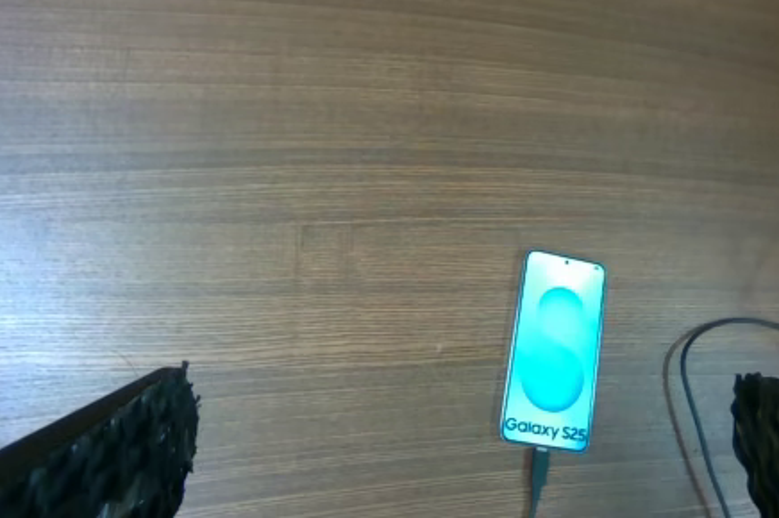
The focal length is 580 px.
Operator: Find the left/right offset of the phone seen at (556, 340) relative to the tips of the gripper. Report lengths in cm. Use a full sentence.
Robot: The lateral move that lines the hand up with the phone seen at (556, 340) is 6.2 cm to the right.
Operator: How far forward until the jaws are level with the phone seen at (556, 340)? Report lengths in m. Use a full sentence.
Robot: The approach-axis offset between the TCP and the phone seen at (556, 340) is 0.286 m.
